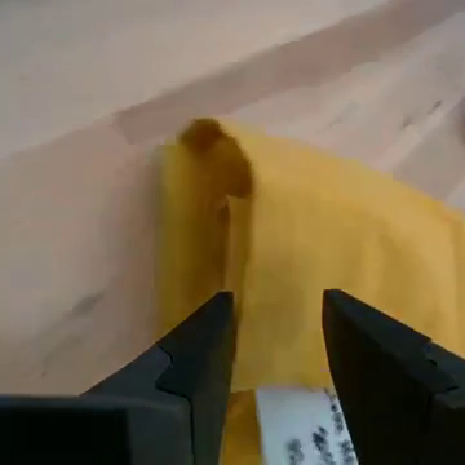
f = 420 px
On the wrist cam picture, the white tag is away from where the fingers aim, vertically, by 4.6 centimeters down.
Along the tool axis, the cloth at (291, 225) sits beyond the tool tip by 2.5 centimeters.
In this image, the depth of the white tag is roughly 12.8 centimeters.
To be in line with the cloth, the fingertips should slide 0.5 centimeters to the right.
